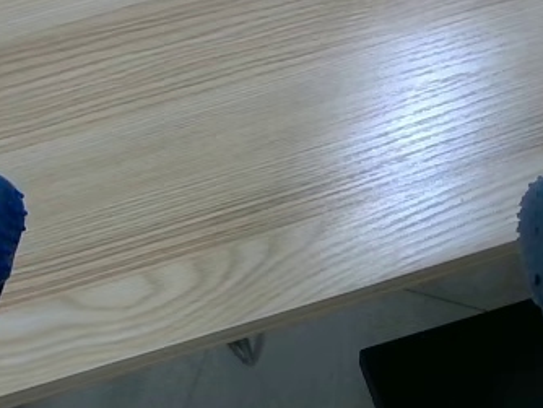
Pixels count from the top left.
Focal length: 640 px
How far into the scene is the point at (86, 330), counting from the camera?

26 cm

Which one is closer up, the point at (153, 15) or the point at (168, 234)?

The point at (168, 234)

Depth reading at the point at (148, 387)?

96 cm

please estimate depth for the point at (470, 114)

30 cm

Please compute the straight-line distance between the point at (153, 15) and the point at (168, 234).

14 cm

